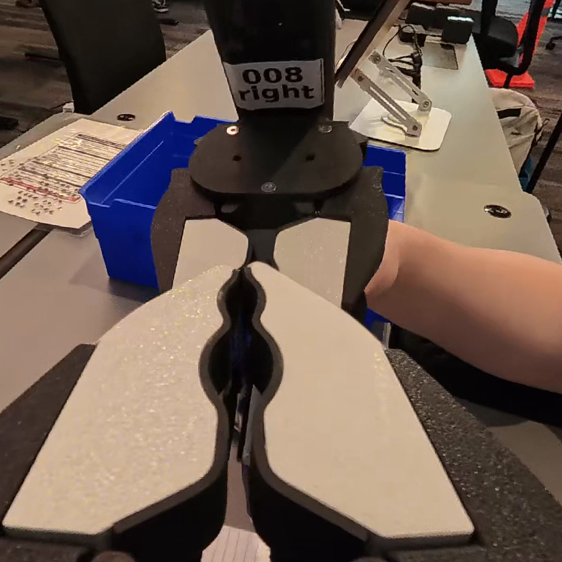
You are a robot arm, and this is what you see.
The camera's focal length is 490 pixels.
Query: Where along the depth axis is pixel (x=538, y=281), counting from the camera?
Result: About 37.1 centimeters from the camera.
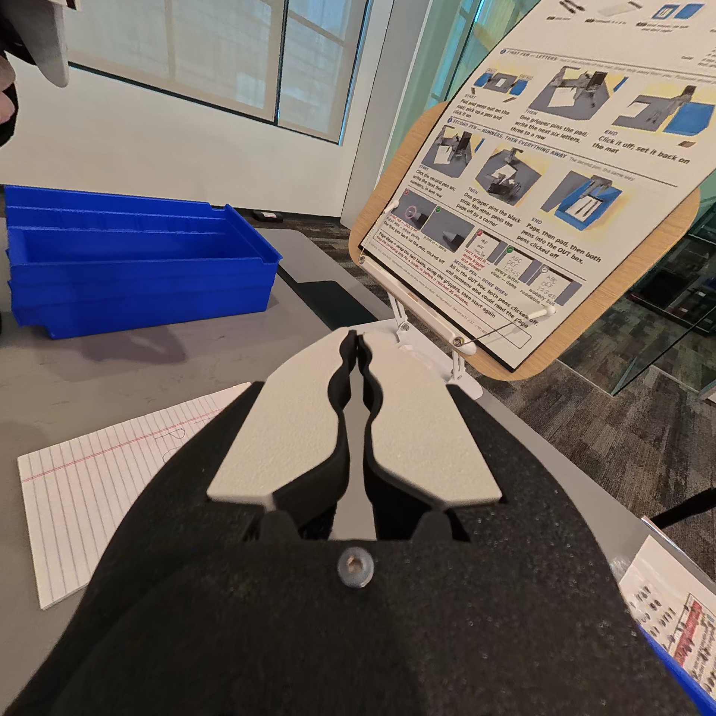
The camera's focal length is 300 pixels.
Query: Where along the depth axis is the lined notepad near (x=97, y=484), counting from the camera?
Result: About 25.2 centimeters from the camera.
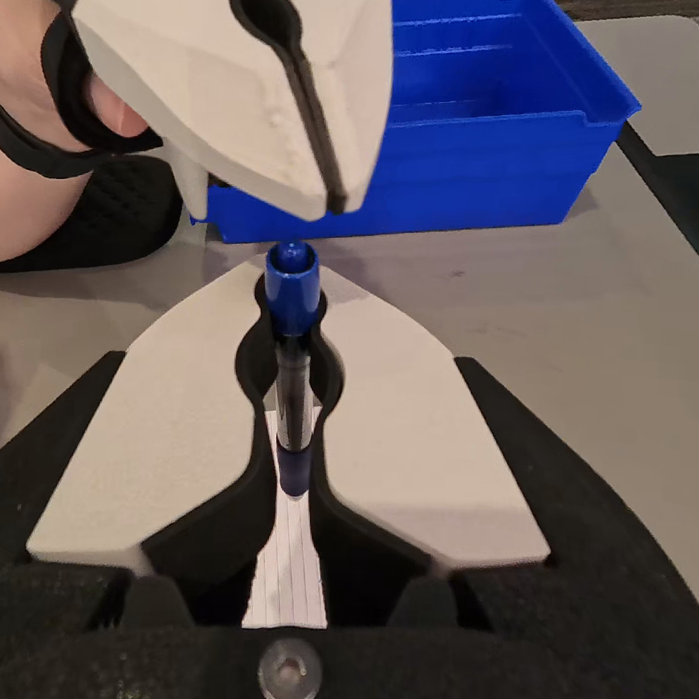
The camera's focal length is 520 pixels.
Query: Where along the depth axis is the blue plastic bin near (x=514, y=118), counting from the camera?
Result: About 32.3 centimeters from the camera.
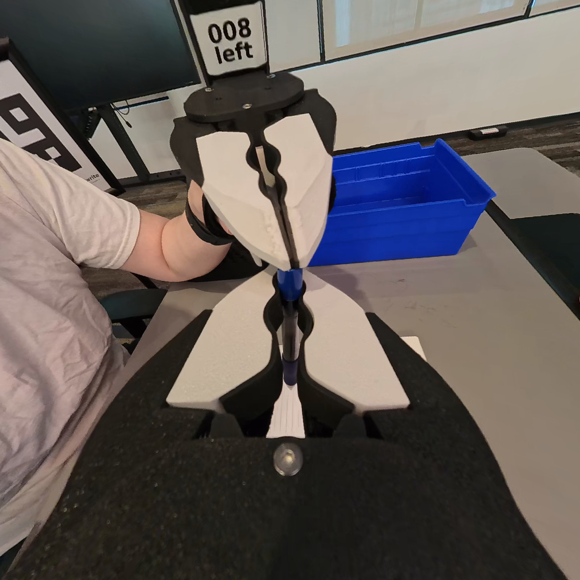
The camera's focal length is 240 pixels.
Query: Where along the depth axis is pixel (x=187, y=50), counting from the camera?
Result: About 115.7 centimeters from the camera.
